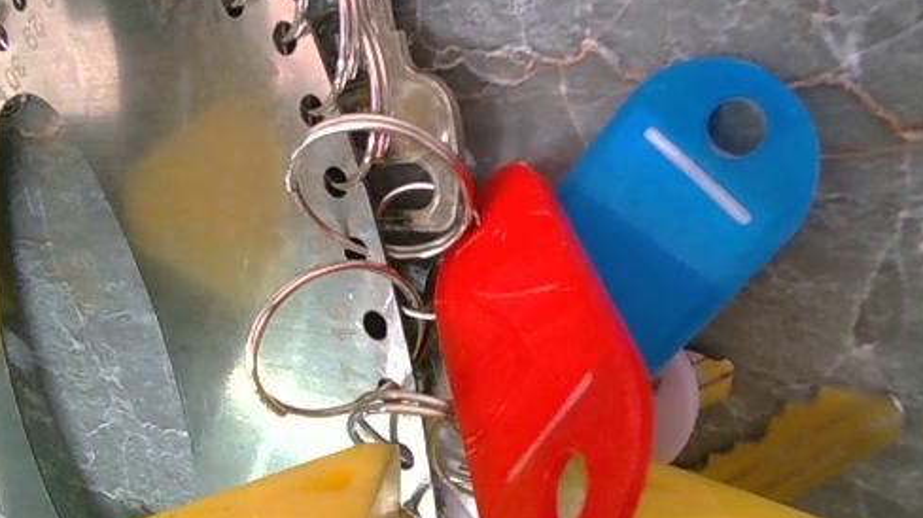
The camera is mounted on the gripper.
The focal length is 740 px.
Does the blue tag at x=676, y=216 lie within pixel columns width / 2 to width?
Yes.
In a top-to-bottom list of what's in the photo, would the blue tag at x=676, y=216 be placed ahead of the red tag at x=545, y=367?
Yes.
